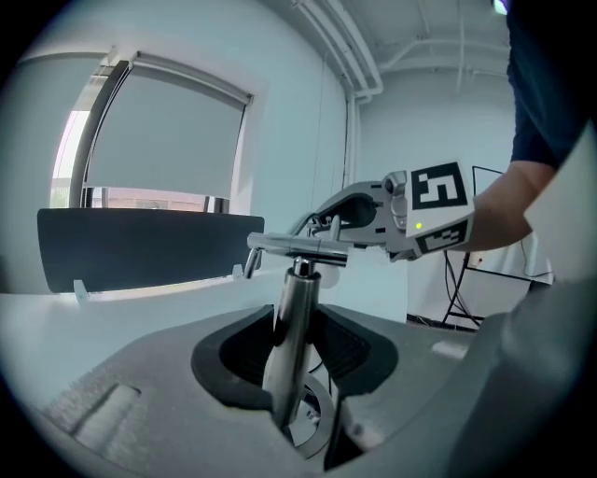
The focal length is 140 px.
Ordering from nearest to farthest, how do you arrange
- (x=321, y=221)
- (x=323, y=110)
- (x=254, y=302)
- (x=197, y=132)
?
(x=321, y=221)
(x=254, y=302)
(x=197, y=132)
(x=323, y=110)

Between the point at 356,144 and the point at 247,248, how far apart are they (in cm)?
167.1

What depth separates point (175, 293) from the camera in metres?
0.35

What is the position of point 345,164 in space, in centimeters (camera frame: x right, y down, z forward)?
(51.5, -79.6, 139.6)

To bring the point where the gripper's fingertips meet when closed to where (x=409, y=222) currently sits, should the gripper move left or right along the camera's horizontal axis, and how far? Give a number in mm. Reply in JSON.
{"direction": "right", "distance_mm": 88}

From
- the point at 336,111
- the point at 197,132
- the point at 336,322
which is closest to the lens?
the point at 336,322

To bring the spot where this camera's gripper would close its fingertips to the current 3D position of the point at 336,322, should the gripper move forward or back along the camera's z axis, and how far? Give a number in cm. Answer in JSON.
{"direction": "back", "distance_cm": 3.1}

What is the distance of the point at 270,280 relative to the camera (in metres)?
0.57

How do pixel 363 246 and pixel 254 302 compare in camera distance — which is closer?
pixel 363 246

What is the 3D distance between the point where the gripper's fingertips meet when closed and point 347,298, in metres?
0.46

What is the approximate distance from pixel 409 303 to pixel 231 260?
5.841 feet

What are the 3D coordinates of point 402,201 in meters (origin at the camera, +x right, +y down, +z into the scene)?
(0.112, -0.039, 0.129)

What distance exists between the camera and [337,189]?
1328 mm

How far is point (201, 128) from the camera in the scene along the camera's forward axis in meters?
0.52

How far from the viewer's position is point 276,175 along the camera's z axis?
0.73 m

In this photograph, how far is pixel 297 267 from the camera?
0.09 metres

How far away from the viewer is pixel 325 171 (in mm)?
1112

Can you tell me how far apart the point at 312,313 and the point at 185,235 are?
0.47 m

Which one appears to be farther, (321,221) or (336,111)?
(336,111)

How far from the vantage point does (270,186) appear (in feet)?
2.33

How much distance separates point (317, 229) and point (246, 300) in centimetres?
34.9

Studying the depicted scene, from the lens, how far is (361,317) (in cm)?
7.9

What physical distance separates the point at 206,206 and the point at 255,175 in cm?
51.3

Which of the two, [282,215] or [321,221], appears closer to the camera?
[321,221]

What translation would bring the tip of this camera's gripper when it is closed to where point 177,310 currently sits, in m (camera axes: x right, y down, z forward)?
(-0.334, 0.144, 0.177)

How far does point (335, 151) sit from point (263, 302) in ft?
4.54

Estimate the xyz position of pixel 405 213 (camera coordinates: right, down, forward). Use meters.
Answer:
(0.110, -0.025, 0.124)
